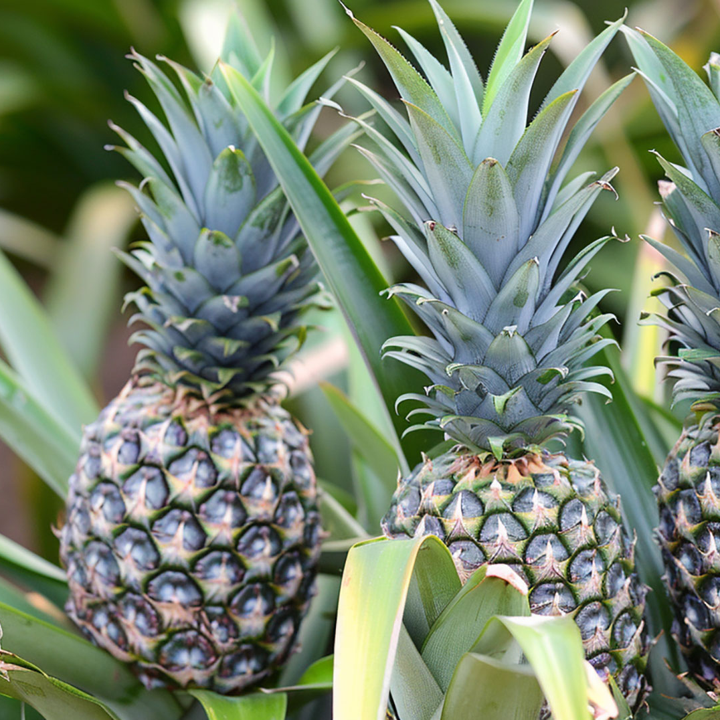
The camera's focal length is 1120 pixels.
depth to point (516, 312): 18 in
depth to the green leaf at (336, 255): 20 in
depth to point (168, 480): 20 in
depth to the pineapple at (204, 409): 20 in
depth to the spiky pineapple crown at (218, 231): 19 in
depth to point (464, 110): 18 in
